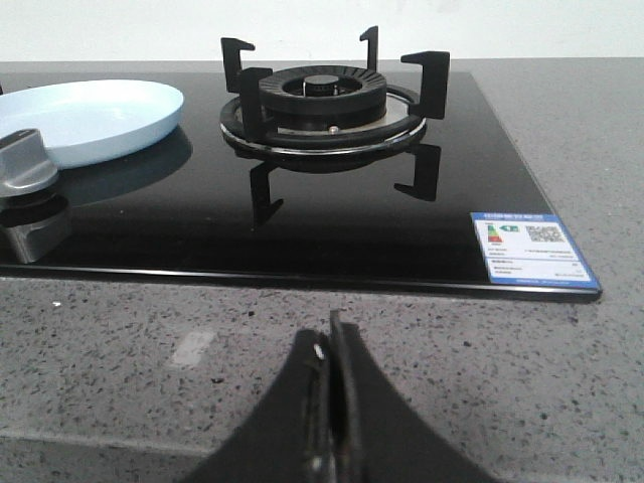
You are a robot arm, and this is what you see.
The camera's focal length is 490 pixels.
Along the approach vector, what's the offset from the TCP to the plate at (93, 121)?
33.6 cm or so.

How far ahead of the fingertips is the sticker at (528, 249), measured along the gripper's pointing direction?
Roughly 13.1 cm.

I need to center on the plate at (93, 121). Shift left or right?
Left, I think.

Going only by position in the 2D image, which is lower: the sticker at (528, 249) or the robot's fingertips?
The robot's fingertips are lower in the 2D image.

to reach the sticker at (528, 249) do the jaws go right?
yes

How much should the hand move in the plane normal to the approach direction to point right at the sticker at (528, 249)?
Shift 10.0 cm to the right and 2.5 cm down.

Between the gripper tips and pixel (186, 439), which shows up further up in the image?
In the image, the gripper tips appear further up.

